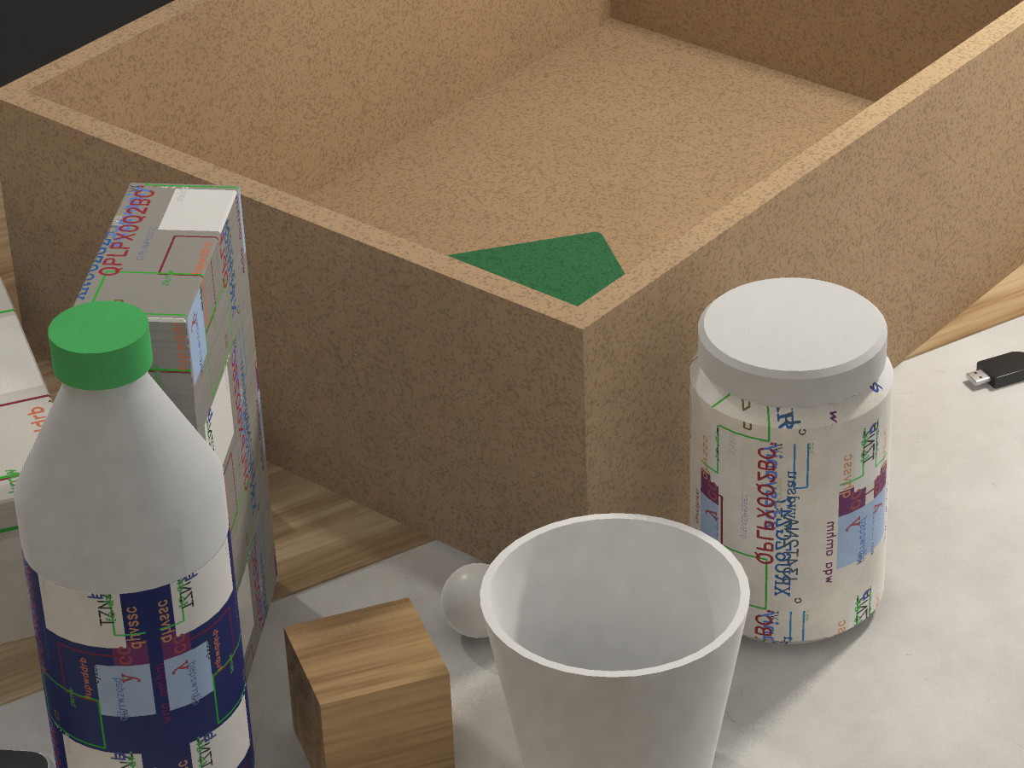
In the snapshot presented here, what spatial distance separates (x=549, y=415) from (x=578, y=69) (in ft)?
1.394

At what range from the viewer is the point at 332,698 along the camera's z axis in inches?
36.50

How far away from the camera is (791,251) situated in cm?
106.3

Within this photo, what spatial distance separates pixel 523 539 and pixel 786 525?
0.321 feet

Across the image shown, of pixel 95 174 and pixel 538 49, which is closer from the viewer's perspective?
pixel 95 174

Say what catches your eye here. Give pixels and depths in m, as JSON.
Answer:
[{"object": "block", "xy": [369, 690], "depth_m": 0.930}, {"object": "plug", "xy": [999, 370], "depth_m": 1.148}]

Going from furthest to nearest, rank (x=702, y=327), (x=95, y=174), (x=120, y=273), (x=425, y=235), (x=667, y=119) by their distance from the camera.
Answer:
1. (x=667, y=119)
2. (x=425, y=235)
3. (x=95, y=174)
4. (x=702, y=327)
5. (x=120, y=273)

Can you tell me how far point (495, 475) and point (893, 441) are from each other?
17.8 cm

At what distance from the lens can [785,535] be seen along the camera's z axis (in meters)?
0.981

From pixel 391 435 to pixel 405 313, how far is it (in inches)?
2.31

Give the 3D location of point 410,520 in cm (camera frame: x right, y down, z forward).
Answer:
(-3.8, 5.2, 107.7)

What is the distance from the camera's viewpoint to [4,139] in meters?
1.136

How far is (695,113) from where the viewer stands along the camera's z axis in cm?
134.6

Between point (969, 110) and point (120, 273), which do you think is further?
point (969, 110)

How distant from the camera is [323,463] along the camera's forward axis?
109.6 centimetres

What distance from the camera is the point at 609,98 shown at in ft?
4.470

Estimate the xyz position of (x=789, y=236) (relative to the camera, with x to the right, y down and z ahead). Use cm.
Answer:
(10.3, -5.5, 105.8)

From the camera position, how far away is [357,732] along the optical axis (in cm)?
93.6
